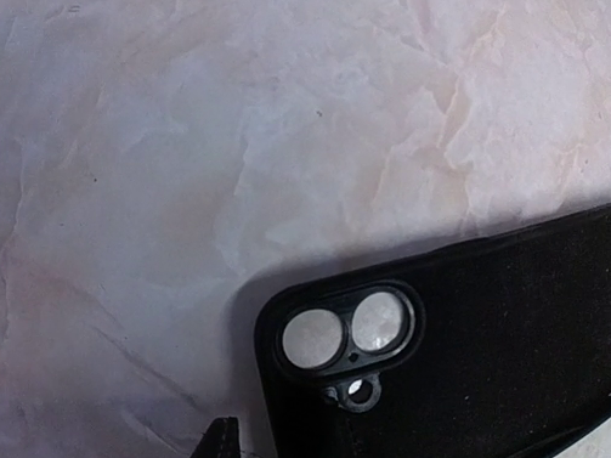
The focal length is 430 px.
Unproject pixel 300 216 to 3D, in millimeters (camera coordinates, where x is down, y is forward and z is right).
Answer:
(-3, 109, -1)

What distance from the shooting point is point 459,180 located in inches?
4.72

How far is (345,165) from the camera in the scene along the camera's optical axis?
11.2 cm

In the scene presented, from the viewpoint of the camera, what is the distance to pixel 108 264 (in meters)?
0.098

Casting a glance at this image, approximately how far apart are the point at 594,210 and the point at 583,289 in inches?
1.08

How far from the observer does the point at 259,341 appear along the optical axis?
104 millimetres

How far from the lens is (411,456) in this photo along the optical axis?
110 millimetres

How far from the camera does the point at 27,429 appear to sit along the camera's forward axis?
0.295ft

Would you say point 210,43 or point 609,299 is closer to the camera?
point 210,43

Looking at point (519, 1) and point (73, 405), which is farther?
point (519, 1)

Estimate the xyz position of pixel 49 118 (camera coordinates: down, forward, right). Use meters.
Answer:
(-0.029, 0.096, -0.067)

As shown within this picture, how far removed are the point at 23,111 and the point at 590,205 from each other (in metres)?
0.184

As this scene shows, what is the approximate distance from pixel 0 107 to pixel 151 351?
0.078 metres

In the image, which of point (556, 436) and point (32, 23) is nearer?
point (32, 23)

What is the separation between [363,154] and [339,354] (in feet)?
0.174

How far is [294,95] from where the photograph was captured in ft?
0.362

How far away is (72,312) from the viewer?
95 millimetres

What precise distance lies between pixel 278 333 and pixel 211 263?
0.079ft

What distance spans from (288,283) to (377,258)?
25 mm

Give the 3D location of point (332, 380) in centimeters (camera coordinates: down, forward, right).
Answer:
(3.9, 10.7, 0.7)

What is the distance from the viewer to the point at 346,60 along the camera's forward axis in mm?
114
